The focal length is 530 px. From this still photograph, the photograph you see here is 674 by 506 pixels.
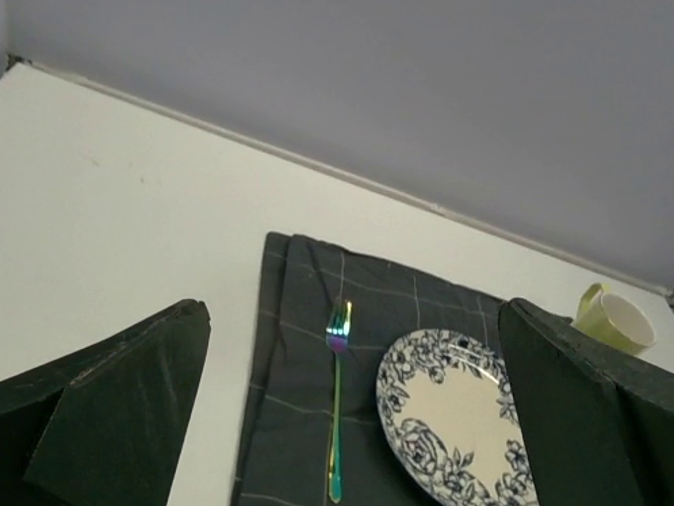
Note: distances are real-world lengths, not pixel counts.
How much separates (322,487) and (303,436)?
46mm

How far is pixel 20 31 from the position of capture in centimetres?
66.3

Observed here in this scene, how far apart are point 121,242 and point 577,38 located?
1.930 feet

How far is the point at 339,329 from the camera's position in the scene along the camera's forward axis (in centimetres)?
56.8

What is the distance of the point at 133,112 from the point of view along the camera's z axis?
685 millimetres

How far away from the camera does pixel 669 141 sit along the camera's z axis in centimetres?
74.6

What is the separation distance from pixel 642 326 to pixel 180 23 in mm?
678

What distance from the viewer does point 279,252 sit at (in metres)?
0.617

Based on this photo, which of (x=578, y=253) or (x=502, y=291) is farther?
(x=578, y=253)

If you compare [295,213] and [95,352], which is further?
[295,213]

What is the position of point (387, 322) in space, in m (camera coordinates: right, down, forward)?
(0.058, 0.079, 0.603)

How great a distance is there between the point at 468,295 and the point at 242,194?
319 mm

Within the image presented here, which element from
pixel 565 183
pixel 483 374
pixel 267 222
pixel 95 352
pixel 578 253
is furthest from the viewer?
pixel 578 253

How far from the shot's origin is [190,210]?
609 mm

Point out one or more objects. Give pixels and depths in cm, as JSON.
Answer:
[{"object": "fork", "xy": [336, 416], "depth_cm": 49.7}]

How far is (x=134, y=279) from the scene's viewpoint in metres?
0.516

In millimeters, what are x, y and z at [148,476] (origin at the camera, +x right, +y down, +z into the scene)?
(-40, 47, 114)

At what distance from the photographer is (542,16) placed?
0.627 metres
